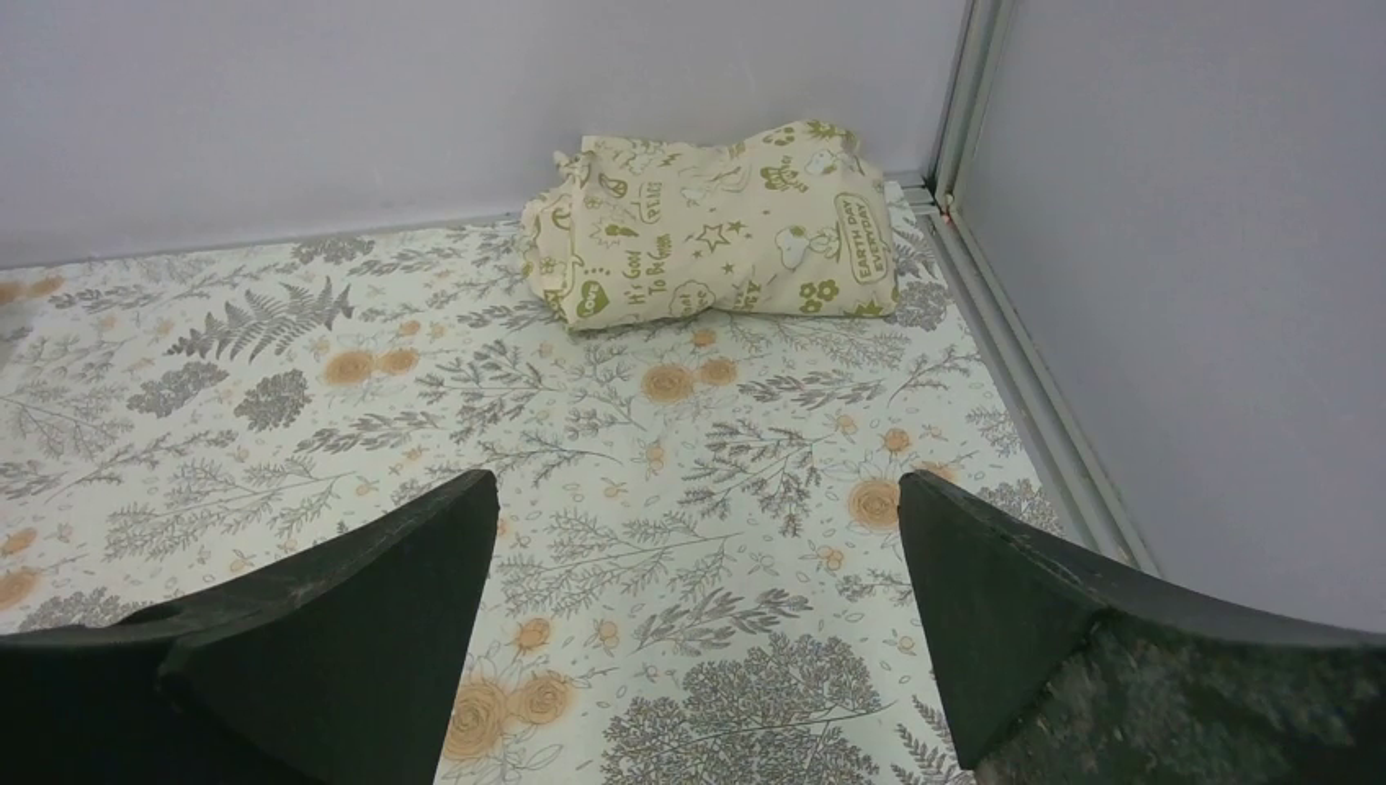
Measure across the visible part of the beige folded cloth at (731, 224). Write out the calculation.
Physical size ≈ 29.6 cm
Opposite edges: (523, 235), (890, 216)
Size in the image = sqrt((890 - 523)^2 + (235 - 216)^2) = 367 px
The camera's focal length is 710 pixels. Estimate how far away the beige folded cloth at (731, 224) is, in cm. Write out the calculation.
Distance = focal length * physical size / size in the image = 710 * 29.6 / 367 = 57.3 cm
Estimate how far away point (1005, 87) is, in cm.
61.1
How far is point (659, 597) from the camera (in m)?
0.44
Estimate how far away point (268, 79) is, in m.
0.60
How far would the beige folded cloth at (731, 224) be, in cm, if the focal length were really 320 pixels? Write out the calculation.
Distance = focal length * physical size / size in the image = 320 * 29.6 / 367 = 25.8 cm
